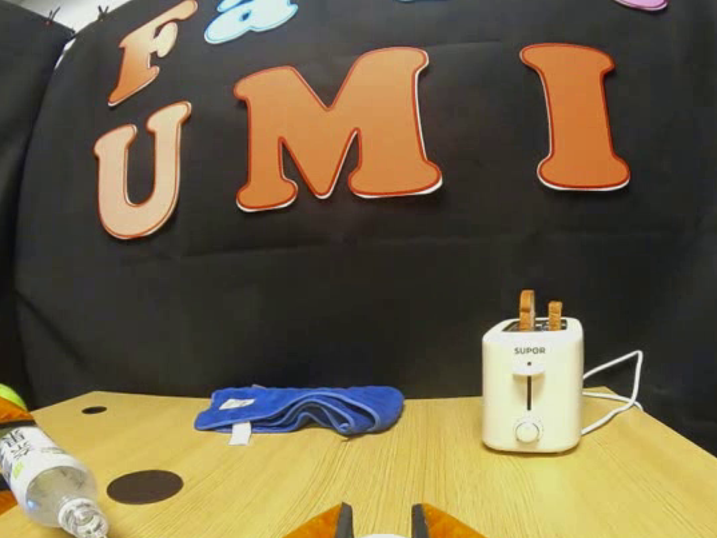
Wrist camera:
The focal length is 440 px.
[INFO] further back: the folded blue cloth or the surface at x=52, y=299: surface at x=52, y=299
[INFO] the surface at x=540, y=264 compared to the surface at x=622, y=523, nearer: surface at x=622, y=523
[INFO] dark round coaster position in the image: x=144, y=486
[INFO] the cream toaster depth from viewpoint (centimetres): 41.9
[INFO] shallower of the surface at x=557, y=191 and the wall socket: No wall socket visible.
